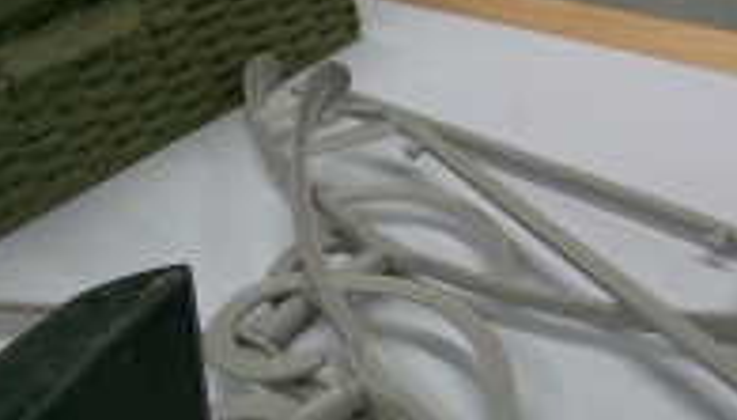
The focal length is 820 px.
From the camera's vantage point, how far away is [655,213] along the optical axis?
359mm

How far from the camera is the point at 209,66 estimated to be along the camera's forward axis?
1.715 feet

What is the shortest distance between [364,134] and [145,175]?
0.125 m

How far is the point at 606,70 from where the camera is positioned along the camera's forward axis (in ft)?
1.598

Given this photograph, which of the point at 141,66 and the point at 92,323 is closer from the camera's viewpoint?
the point at 92,323

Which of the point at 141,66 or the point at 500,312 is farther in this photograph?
the point at 141,66

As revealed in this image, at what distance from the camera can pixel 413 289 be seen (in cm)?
34.3

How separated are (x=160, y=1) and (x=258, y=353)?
24.2cm

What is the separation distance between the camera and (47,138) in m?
0.469

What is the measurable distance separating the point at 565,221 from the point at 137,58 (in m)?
0.261

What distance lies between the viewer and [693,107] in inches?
17.00

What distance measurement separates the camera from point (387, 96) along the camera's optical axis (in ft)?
1.692

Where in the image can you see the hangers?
[512,338]

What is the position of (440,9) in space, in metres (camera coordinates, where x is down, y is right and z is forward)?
(-0.154, 0.057, 0.638)

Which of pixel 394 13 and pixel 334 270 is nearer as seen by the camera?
pixel 334 270

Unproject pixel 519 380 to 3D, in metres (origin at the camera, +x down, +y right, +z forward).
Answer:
(0.064, 0.057, 0.302)

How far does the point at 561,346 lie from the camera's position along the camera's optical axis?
1.022 ft

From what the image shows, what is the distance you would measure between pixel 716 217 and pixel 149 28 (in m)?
0.326
